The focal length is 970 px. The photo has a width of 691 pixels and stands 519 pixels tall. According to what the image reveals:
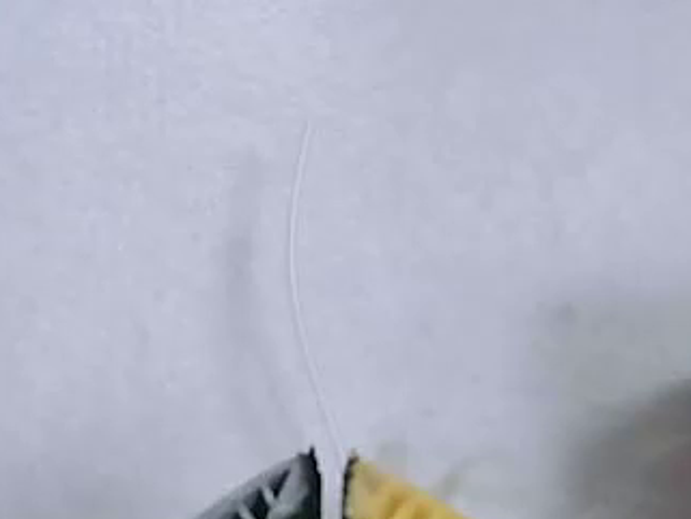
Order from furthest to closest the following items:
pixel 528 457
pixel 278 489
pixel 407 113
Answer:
pixel 407 113
pixel 528 457
pixel 278 489

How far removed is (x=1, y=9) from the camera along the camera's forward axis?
269 mm

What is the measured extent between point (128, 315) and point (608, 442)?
0.355 ft

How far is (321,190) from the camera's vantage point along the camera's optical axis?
0.772 feet

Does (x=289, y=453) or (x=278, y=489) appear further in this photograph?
(x=289, y=453)

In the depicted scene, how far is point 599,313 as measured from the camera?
0.215m

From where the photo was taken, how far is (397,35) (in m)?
0.261

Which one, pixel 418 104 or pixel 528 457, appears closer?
pixel 528 457

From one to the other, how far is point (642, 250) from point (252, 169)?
95 mm

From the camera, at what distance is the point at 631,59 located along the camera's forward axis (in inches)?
10.01

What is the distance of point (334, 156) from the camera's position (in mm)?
241

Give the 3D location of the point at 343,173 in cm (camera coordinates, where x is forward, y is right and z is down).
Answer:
(23.8, 0.0, -2.1)

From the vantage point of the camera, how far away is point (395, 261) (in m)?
0.224

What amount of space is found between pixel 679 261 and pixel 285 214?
9.3 cm

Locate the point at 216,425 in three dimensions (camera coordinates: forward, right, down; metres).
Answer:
(0.203, -0.027, 0.035)

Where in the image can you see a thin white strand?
(295,296)

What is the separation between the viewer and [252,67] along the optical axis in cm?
25.6

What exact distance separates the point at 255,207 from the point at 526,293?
67mm
